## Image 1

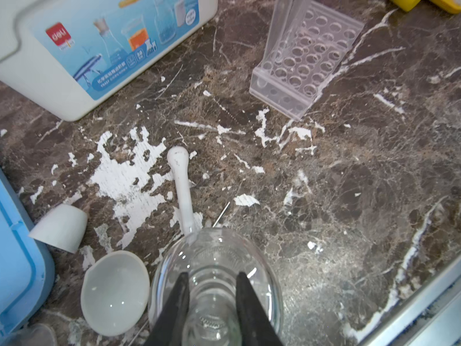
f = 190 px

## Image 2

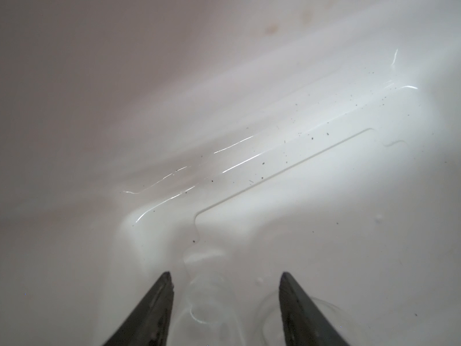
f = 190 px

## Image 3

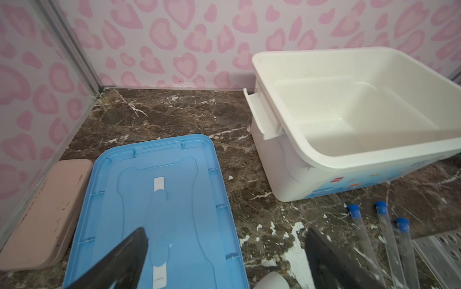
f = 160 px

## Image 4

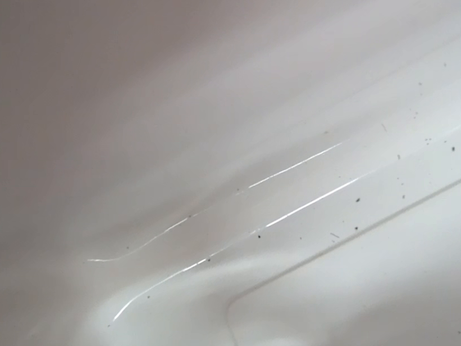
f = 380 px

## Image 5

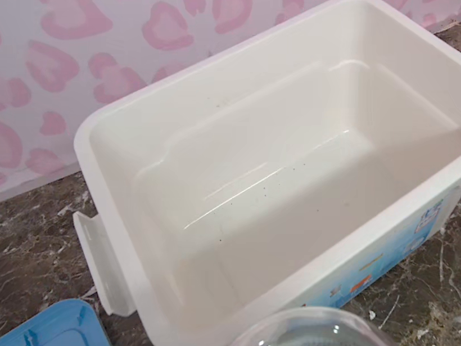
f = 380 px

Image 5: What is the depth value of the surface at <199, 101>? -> ~392 mm
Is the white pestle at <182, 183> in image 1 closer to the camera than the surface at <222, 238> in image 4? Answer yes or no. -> no
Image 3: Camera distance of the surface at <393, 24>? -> ~435 mm
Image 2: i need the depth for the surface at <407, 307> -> ~165 mm
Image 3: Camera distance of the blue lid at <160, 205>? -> ~296 mm
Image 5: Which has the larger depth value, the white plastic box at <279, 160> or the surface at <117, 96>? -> the surface at <117, 96>
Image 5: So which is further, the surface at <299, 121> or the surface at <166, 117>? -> the surface at <299, 121>
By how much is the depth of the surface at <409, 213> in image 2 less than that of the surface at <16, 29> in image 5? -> 319 mm
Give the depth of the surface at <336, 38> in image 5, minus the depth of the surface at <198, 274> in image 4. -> 261 mm
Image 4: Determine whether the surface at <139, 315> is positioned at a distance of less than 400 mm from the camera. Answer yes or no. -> yes
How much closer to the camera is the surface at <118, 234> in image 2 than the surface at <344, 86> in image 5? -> 303 mm
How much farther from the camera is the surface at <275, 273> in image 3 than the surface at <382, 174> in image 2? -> 65 mm
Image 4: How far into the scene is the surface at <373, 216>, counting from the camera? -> ~152 mm
